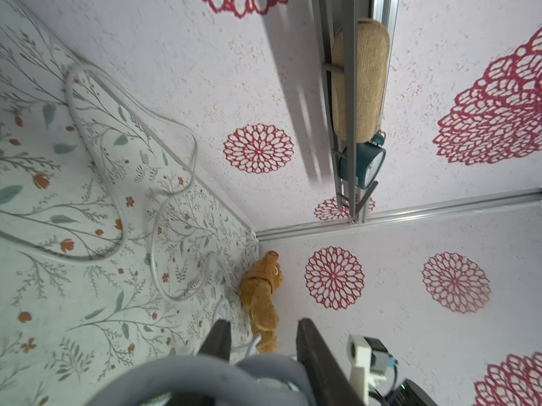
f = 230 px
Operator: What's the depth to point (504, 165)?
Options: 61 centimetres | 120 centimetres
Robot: 61 centimetres
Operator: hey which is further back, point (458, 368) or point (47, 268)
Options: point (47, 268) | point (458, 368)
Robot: point (458, 368)
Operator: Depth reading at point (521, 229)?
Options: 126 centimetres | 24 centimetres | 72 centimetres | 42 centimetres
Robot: 72 centimetres
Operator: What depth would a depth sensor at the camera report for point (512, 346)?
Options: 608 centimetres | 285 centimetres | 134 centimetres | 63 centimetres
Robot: 63 centimetres
